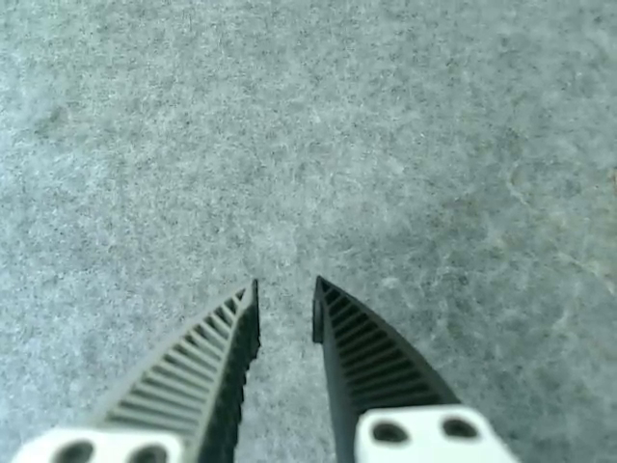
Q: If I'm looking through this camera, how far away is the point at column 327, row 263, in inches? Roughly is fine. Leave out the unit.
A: 8
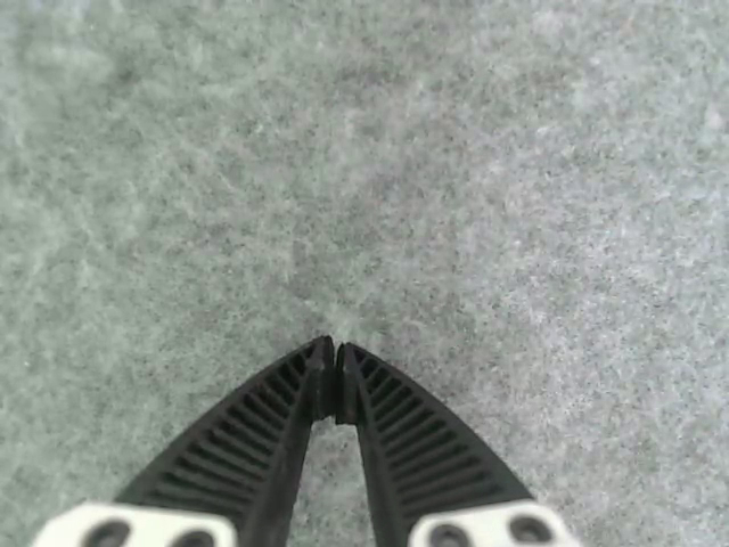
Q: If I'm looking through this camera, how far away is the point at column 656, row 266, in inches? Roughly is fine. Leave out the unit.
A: 6
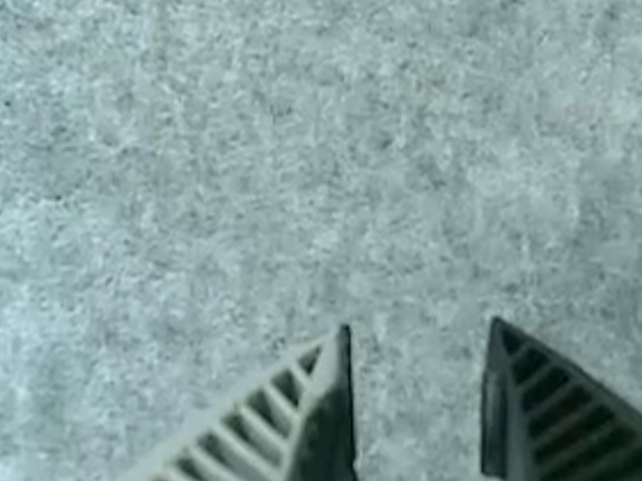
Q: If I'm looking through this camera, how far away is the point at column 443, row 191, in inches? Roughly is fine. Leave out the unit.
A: 8
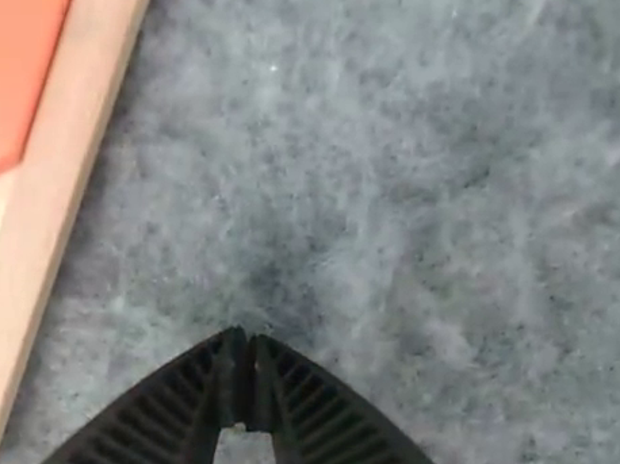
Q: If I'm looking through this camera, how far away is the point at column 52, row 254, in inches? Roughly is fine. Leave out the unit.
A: 4
